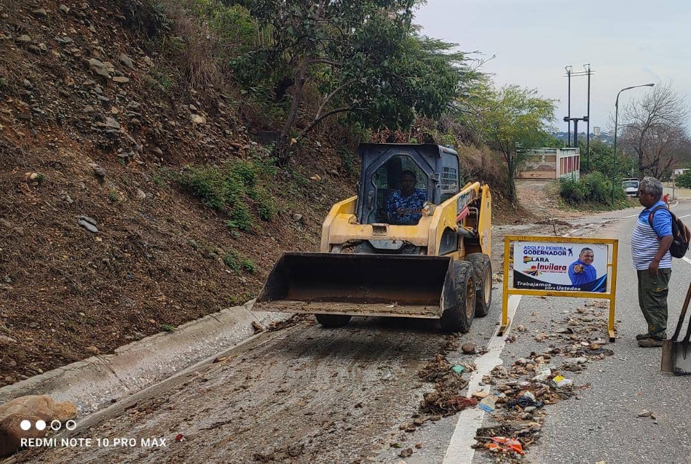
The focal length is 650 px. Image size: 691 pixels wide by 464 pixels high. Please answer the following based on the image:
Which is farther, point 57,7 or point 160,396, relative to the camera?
point 57,7

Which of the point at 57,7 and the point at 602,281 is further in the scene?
the point at 57,7

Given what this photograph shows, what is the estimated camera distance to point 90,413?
589cm

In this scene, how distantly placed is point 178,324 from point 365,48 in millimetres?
9510

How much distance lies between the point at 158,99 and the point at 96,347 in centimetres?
795

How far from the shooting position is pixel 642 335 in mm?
7348

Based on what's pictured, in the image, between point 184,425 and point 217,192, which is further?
point 217,192

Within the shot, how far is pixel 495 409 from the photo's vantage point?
5285 millimetres

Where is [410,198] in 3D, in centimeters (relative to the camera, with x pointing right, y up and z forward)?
(90, 46, 897)

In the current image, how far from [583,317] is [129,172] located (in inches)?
297

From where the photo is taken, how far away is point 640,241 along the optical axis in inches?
289

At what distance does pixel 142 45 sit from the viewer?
47.6ft

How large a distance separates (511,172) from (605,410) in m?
33.2

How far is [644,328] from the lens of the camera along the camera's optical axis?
8.07 metres

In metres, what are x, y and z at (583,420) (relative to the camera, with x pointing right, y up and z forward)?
(1.82, -1.45, 4.99)

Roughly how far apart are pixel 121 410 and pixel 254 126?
11.7 m

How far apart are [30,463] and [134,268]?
408 cm

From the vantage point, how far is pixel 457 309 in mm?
7848

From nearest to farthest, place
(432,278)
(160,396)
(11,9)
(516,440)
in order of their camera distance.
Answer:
(516,440), (160,396), (432,278), (11,9)

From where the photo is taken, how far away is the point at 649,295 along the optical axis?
722 centimetres

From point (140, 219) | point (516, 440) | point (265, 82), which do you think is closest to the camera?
point (516, 440)

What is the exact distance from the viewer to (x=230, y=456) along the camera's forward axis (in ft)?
15.1

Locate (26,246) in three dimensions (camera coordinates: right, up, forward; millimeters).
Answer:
(-3740, -169, 7621)
